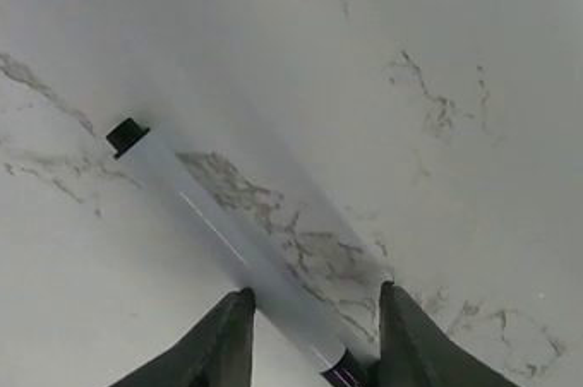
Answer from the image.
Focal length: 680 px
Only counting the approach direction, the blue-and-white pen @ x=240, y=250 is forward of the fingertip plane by 1.3 centimetres.
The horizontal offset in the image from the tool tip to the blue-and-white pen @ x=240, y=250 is 1.7 centimetres to the left.
